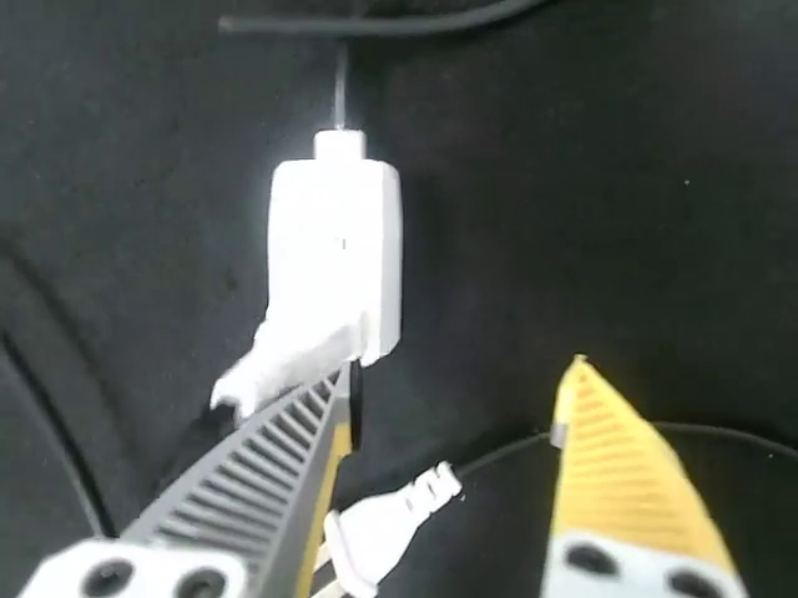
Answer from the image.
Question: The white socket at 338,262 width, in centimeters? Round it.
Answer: Best guess: 3 centimeters.

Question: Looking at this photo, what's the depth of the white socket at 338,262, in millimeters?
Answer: Roughly 137 millimeters.

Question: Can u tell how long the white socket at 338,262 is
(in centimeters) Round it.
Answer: About 5 centimeters, I think.

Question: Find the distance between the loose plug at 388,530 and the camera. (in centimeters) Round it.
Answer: About 16 centimeters.

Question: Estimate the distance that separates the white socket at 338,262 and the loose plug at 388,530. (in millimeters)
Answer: Looks like 75 millimeters.

